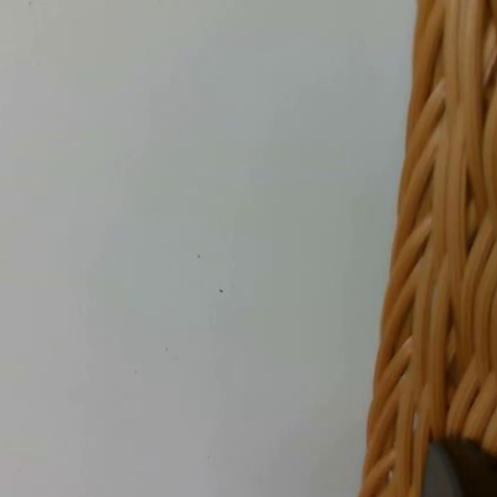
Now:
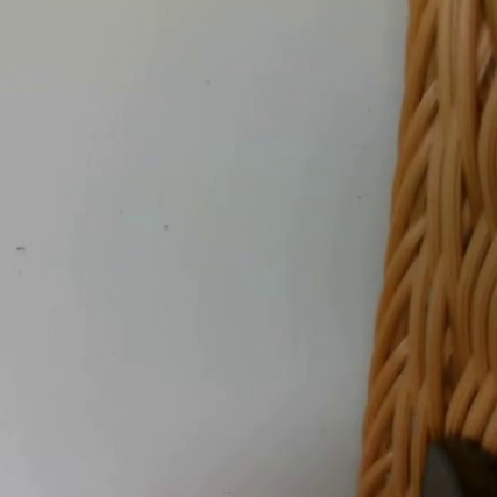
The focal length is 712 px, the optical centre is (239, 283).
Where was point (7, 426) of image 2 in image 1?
[145, 117]
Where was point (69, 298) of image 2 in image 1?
[195, 29]
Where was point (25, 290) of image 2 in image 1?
[165, 16]
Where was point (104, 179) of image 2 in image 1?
out of view
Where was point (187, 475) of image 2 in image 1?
[269, 189]
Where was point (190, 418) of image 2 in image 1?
[274, 144]
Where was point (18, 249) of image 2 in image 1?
out of view
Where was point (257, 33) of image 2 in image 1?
out of view
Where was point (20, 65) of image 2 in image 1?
out of view
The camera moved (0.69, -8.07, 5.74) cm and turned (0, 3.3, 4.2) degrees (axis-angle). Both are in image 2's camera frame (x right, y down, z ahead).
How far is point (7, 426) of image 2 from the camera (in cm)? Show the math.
In image 1: (145, 117)
Lens distortion: small
Corrected for the turn = (145, 117) rotated by (0, -3.3, -4.2) degrees = (91, 124)
Parallax in y = 124 - 426 = -302 px
Pixels from centre = 124 - 283 = -159 px
Depth = (focal length * move down - pixels from centre * move ahead) / parallax = (712 * (-8.07) - (-159) * 5.74) / (-302) = (-5745.84 - (-912.66)) / (-302) = -4833.18 / (-302) = 16.0 cm
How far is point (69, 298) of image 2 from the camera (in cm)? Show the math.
In image 1: (195, 29)
Lens distortion: small
Corrected for the turn = (195, 29) rotated by (0, -3.3, -4.2) degrees = (135, 33)
Parallax in y = 33 - 298 = -265 px
Pixels from centre = 33 - 283 = -250 px
Depth = (focal length * move down - pixels from centre * move ahead) / parallax = (712 * (-8.07) - (-250) * 5.74) / (-265) = (-5745.84 - (-1435)) / (-265) = -4310.84 / (-265) = 16.3 cm
